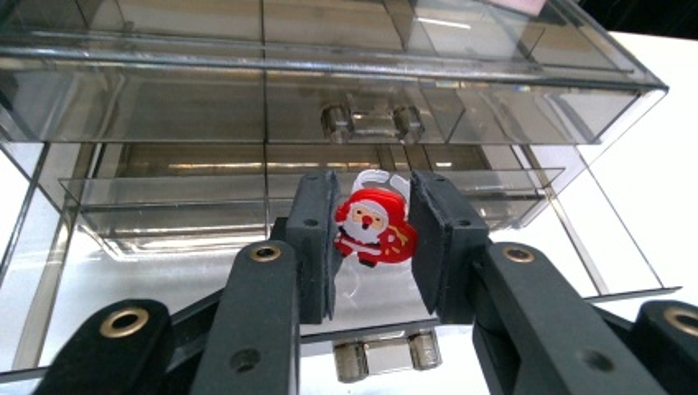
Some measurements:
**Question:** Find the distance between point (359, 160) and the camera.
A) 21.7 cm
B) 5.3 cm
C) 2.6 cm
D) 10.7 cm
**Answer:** A

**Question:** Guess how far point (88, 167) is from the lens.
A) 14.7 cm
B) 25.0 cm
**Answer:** A

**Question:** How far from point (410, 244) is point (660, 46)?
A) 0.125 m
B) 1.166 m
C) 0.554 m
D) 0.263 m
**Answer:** C

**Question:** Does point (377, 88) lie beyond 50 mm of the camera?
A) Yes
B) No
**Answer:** A

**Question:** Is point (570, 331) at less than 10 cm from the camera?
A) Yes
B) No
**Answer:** A

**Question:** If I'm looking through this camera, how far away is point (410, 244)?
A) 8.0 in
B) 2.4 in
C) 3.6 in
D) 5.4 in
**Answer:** C

